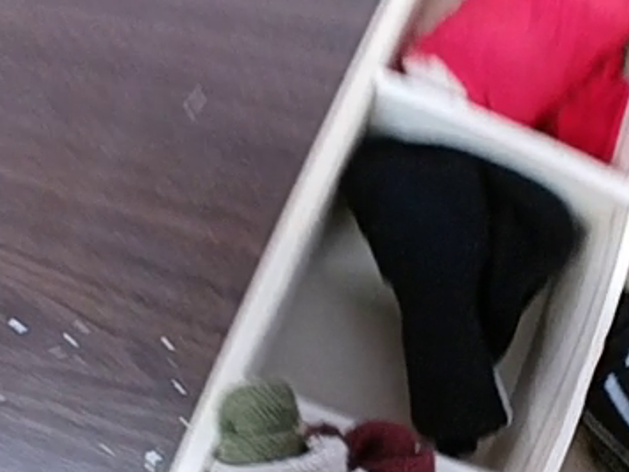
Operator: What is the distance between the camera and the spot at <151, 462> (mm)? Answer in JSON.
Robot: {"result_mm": 181}
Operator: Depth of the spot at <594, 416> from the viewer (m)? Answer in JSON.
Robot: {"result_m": 0.150}
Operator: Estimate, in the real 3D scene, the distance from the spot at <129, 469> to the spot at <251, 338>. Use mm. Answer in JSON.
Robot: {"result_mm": 79}
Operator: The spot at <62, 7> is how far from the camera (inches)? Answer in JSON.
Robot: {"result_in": 8.6}
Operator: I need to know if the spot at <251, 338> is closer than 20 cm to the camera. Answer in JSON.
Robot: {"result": true}
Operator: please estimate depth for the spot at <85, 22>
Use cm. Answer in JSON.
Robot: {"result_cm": 21.7}
